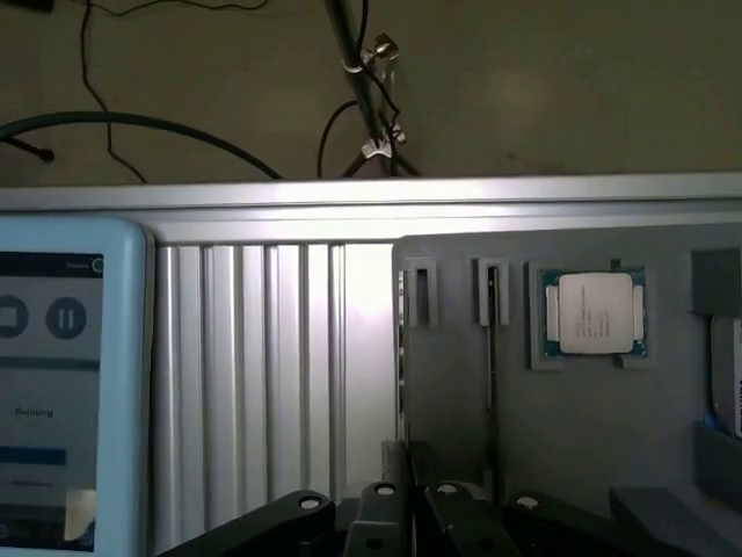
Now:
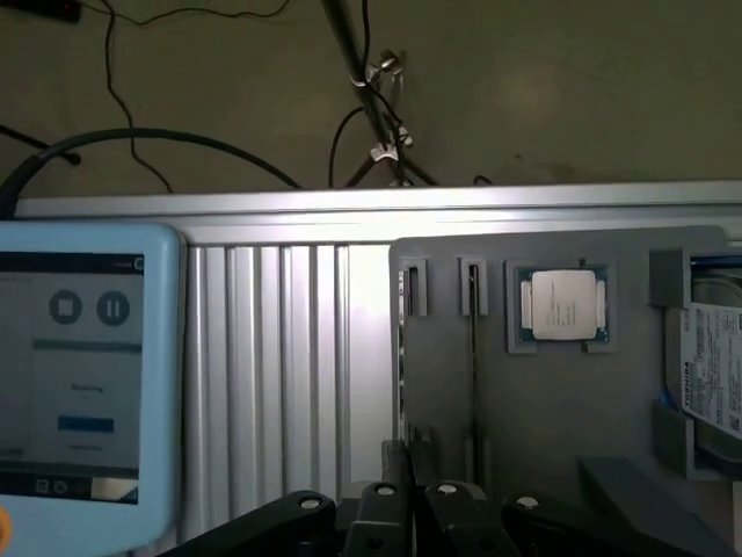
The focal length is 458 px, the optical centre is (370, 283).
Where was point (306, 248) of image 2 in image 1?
[295, 248]
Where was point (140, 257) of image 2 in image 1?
[99, 257]
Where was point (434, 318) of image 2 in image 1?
[445, 328]
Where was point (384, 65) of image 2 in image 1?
[379, 50]
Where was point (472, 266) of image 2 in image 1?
[491, 268]
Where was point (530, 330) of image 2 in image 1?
[557, 342]
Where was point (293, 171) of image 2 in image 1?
[280, 168]
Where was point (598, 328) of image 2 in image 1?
[635, 341]
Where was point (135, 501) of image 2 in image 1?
[90, 548]
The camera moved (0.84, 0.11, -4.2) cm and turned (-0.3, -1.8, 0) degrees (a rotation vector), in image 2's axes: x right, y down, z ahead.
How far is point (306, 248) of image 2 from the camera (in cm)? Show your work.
In image 1: (295, 248)
Lens distortion: small
Without the rotation = (295, 248) rotated by (0.3, 1.8, 0) degrees = (310, 246)
Disparity in x = 310 - 306 = 4 px, too small to triangulate
Depth by eye ≈ 31.5 cm
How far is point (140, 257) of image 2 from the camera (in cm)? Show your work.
In image 1: (99, 257)
Lens distortion: small
Without the rotation = (99, 257) rotated by (0.3, 1.8, 0) degrees = (118, 255)
Disparity in x = 118 - 140 = -22 px
Pixels from centre = 118 - 370 = -252 px
Depth = (focal length × move right - pixels from centre × move ahead) / disparity = (458 × 0.84 - (-252) × (-4.2)) / (-22) = (384.72 - 1058.4) / (-22) = -673.68 / (-22) = 30.6 cm
